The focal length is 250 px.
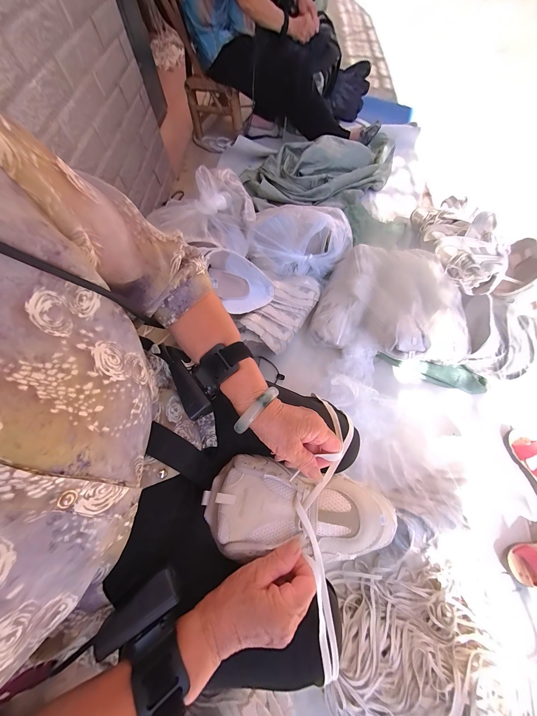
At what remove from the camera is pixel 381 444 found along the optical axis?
72.8cm

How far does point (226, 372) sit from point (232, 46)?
63.10 inches

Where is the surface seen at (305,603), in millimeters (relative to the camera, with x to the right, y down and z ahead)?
(35, 235, 240)

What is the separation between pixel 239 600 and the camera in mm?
234

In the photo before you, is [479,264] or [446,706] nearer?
[446,706]

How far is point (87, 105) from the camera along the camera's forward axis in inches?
27.14

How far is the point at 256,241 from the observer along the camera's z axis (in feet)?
2.798

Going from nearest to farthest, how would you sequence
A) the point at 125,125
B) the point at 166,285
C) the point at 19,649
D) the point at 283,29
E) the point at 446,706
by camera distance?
1. the point at 19,649
2. the point at 166,285
3. the point at 446,706
4. the point at 125,125
5. the point at 283,29

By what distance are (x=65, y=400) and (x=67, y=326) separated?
0.052 m

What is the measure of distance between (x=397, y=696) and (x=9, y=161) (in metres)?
0.962

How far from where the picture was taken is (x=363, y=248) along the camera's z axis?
0.829 metres

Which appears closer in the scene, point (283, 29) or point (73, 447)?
point (73, 447)

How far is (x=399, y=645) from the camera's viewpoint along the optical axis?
1.764ft

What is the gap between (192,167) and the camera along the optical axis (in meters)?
1.350

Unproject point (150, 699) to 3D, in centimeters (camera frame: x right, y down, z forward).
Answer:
(-8.8, 25.6, 18.8)

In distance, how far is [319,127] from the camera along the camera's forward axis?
4.082 ft

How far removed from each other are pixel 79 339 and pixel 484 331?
101.3cm

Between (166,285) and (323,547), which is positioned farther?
(323,547)

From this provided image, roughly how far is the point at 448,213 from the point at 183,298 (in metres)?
1.120

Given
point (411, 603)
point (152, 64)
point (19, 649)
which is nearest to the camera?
point (19, 649)

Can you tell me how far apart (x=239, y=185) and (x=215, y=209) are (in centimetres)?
14.5

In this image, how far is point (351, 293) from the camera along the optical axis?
0.760 meters

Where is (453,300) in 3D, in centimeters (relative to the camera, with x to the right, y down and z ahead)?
(57.7, -18.0, 78.3)
